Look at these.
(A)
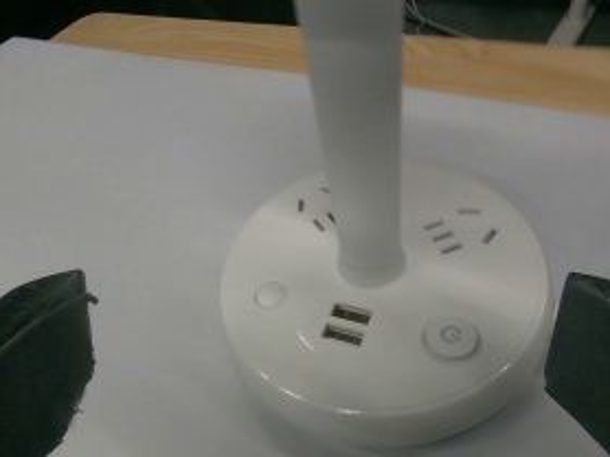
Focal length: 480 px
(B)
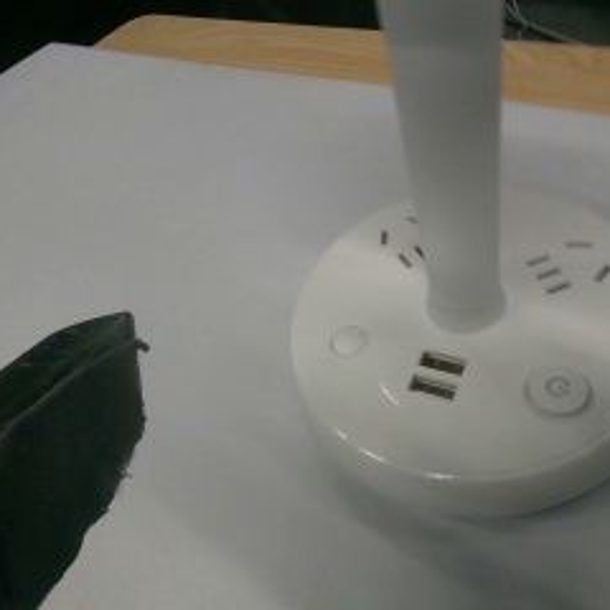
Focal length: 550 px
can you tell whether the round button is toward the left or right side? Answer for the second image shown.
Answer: right
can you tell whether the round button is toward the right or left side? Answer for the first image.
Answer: right
